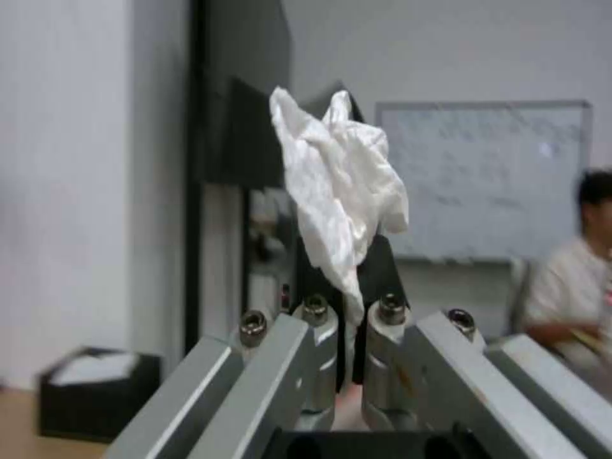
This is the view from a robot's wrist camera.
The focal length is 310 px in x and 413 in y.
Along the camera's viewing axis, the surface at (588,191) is 156 centimeters out.
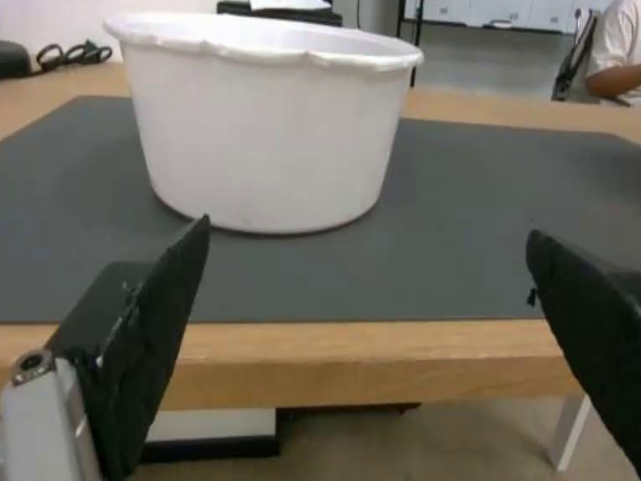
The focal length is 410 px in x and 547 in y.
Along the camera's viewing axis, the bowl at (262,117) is 25 centimeters out.
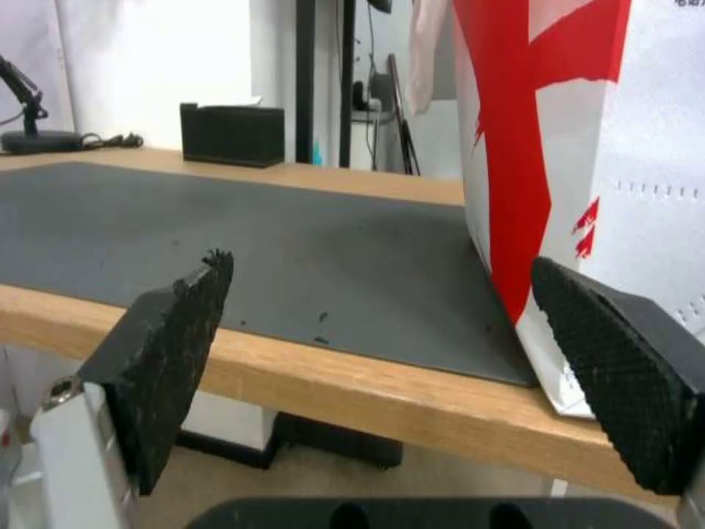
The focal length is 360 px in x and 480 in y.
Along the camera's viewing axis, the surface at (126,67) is 93 centimeters out.
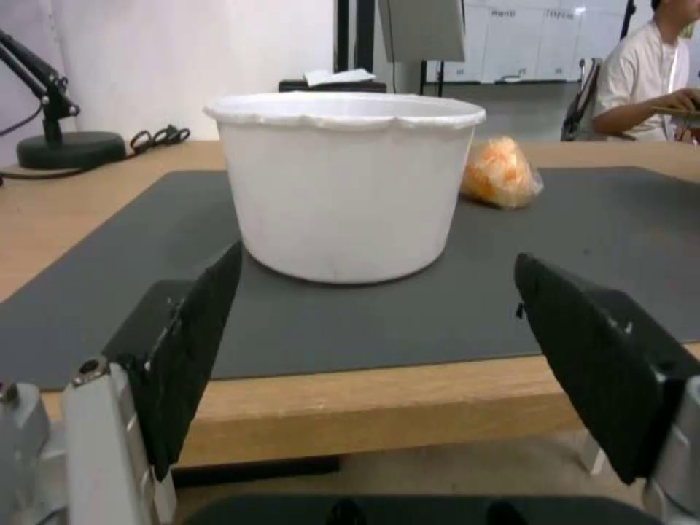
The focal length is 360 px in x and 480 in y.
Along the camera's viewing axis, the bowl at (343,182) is 23 centimeters out.
